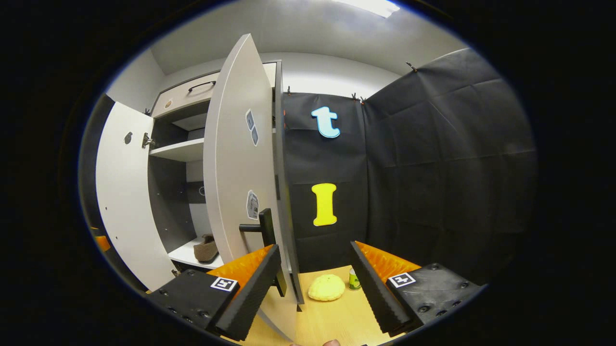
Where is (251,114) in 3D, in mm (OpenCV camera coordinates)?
(-89, -109, 207)

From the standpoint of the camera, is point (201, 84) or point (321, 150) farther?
point (321, 150)

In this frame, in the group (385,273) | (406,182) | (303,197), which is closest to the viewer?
(385,273)

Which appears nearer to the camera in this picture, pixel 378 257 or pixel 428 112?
pixel 378 257

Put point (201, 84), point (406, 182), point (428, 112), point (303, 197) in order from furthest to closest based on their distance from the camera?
point (303, 197) → point (406, 182) → point (428, 112) → point (201, 84)

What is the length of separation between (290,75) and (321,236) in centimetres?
151.7

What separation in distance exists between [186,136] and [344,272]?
1273 mm

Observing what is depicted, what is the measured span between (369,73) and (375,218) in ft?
5.566

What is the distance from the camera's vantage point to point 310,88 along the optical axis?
109.7 centimetres

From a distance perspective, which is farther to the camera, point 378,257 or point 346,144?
point 346,144

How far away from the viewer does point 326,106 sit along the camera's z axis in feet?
3.485

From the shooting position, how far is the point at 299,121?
3.304 feet

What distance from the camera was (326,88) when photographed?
112.5 cm

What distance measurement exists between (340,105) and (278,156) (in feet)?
3.275

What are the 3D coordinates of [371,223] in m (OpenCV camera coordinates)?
(0.465, 0.399, 1.036)

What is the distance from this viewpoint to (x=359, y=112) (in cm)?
111.7

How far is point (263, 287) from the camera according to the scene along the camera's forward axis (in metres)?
0.083

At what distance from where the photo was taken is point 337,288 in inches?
21.29

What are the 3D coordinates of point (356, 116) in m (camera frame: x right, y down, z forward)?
(0.379, -0.548, 1.107)

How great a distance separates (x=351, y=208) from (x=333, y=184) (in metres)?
0.242

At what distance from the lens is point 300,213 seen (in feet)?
3.220

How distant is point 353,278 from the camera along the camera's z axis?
0.559 metres

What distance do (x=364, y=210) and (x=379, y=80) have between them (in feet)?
5.165
